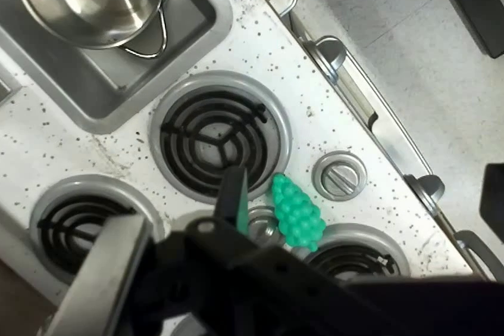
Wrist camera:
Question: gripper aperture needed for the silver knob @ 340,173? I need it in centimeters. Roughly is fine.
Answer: Maybe 5 cm.

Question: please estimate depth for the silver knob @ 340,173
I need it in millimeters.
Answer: I'd estimate 416 mm.

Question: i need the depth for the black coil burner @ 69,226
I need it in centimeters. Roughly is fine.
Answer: Close to 42 cm.

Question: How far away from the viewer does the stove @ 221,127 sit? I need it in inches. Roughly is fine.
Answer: Estimated at 16 in.

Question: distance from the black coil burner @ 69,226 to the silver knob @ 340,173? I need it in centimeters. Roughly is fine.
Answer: ~27 cm

